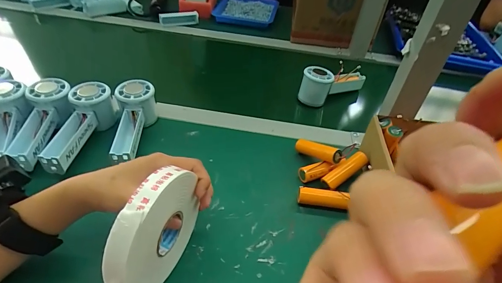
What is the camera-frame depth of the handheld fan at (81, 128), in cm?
42.2
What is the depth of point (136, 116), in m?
0.41
